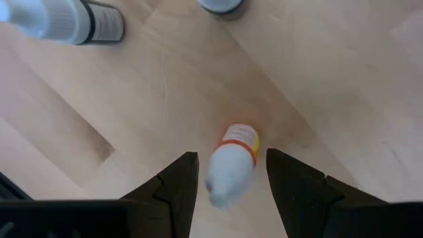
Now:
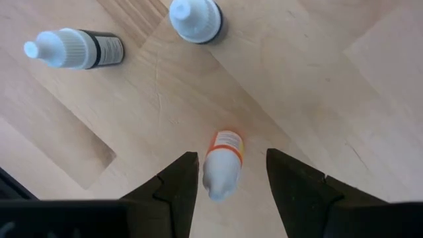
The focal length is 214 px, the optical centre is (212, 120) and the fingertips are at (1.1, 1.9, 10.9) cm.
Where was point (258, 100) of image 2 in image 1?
[280, 88]
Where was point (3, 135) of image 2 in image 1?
out of view
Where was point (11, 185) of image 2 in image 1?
[5, 185]
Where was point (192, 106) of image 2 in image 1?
[202, 95]
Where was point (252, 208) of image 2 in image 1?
[265, 212]
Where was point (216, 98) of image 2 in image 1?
[232, 85]
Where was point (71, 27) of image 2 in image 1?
out of view
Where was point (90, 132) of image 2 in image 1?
[84, 123]
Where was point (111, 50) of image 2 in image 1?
[108, 23]
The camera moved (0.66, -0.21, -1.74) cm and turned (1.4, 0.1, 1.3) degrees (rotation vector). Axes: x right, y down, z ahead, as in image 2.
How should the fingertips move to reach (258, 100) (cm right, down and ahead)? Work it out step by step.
Same point in image 1: (280, 88)
Lens distortion: small
Without the rotation = (280, 88) rotated by (-1.4, -0.1, -1.3) degrees = (279, 92)
Parallax in x = 279 - 258 = 21 px
Pixels from centre = 279 - 212 = 67 px
Depth = (focal length * move right - pixels from centre * move ahead) / parallax = (214 * 0.66 - 67 * (-1.74)) / 21 = (141.24 - (-116.58)) / 21 = 257.82 / 21 = 12.3 cm
Right of the camera = (x - centre x) * depth / focal length = (258 - 212) * 12.3 / 214 = 2.6 cm
Down from the camera = (y - centre y) * depth / focal length = (100 - 120) * 12.3 / 214 = -1.1 cm
Offset = (right, down, depth) - fingertips = (2.6, -1.1, 12.3) - (1.1, 1.9, 10.9) = (1.5, -3.0, 1.4) cm
If I closed now, would that point be between the fingertips? no
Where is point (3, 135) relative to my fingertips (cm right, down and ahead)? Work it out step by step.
Same point in image 1: out of view, so can't triangulate
Depth ≈ 15.7 cm
Right of the camera ≈ -15.5 cm
Down from the camera ≈ 1.1 cm
Offset = (right, down, depth) - fingertips = (-15.5, 1.1, 15.7) - (1.1, 1.9, 10.9) = (-16.6, -0.8, 4.8) cm
If I closed now, would that point be between the fingertips? no
